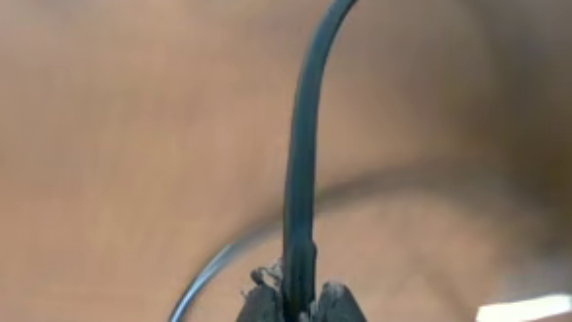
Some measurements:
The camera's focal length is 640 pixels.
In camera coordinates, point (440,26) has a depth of 291 mm.
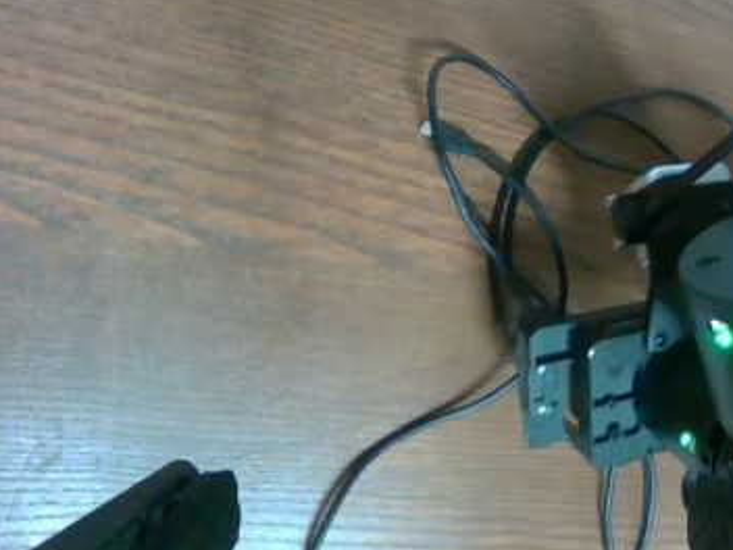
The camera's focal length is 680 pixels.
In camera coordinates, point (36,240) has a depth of 338 mm.
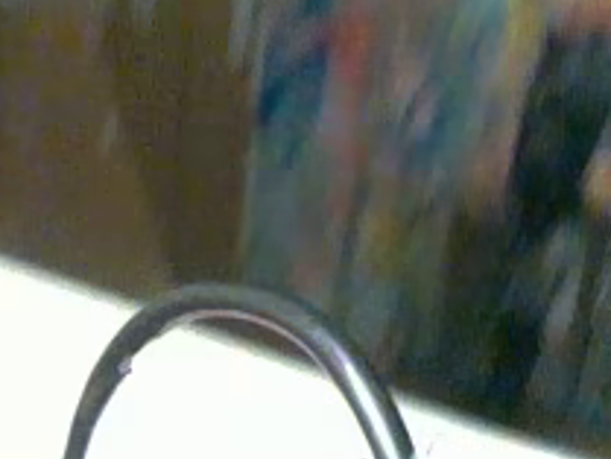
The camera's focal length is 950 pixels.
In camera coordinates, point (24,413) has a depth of 822 mm.
